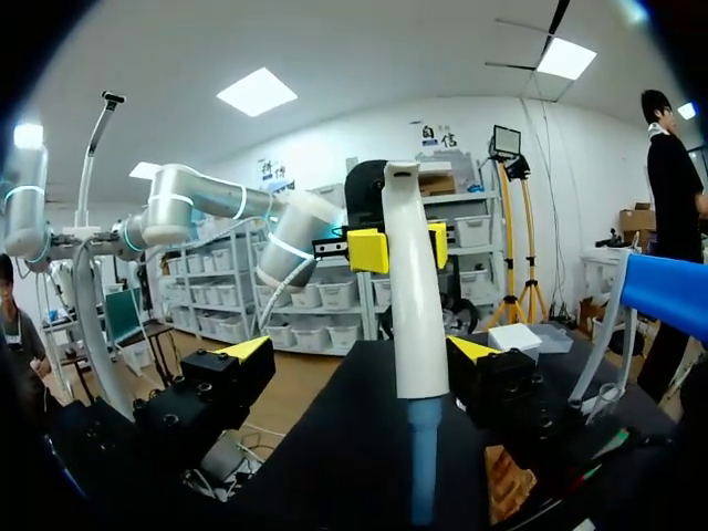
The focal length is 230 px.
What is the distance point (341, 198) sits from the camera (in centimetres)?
194.1

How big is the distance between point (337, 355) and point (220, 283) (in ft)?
5.65

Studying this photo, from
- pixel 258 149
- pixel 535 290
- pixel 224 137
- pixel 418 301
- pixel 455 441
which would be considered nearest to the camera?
pixel 418 301

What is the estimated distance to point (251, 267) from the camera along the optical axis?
2217 mm

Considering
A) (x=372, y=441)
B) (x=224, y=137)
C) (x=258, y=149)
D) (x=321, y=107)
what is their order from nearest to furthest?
(x=372, y=441)
(x=321, y=107)
(x=224, y=137)
(x=258, y=149)

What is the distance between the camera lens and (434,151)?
212.0 cm

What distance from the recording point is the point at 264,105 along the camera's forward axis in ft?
6.21

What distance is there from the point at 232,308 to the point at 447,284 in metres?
2.21

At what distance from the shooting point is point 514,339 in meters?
0.42

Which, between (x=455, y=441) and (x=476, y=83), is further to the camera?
(x=476, y=83)

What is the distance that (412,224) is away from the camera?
11.4cm

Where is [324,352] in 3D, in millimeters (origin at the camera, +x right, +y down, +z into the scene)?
(-317, 877, 2050)

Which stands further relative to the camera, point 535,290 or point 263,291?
point 263,291

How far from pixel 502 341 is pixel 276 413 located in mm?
1507

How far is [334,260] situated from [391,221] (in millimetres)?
1851

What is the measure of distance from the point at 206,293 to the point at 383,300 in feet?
7.35

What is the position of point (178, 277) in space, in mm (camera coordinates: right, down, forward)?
(-2721, 280, 2760)

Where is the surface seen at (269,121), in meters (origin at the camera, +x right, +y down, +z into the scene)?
(-1.048, -1.617, 2.262)

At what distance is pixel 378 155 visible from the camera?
2.28 meters

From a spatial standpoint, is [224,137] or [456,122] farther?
[224,137]

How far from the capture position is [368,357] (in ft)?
1.98

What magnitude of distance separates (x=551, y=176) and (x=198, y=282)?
462.3 cm

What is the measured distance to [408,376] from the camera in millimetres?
103
